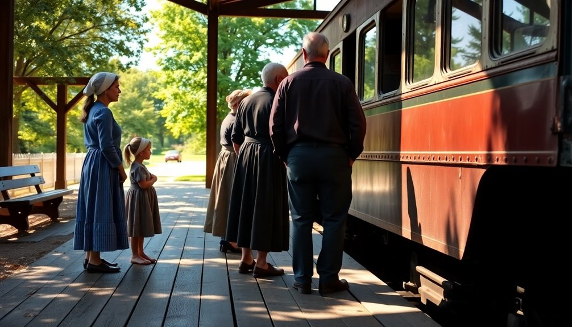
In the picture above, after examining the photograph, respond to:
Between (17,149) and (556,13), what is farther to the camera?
(17,149)

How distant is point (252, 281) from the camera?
531 cm

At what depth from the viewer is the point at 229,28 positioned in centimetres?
2984

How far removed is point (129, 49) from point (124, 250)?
15302 millimetres

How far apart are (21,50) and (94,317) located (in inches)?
609

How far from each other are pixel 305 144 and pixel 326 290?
1.08 metres

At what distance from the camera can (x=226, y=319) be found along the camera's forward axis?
4.08 meters

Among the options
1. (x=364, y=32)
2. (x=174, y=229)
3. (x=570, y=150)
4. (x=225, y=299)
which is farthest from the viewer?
(x=174, y=229)

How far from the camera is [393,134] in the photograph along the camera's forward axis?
227 inches

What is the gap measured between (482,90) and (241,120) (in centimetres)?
245

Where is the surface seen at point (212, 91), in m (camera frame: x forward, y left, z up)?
(17.45, 1.94, 1.92)

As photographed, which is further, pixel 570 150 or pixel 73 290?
pixel 73 290

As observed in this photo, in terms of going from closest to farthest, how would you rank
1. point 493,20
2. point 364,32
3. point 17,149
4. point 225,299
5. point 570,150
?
point 570,150, point 493,20, point 225,299, point 364,32, point 17,149

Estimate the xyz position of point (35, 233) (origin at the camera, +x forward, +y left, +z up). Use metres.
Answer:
(9.29, 3.55, -0.99)

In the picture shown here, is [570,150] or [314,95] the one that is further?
[314,95]

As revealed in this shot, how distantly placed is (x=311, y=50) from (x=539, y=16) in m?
1.88

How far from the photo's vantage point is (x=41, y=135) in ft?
114

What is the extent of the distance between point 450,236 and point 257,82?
26.0 metres

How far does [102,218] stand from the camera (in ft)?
18.3

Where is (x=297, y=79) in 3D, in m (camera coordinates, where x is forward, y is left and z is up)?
(4.82, -0.09, 0.62)

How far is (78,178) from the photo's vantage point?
27.4 metres

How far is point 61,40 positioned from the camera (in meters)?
20.0

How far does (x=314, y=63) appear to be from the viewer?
193 inches
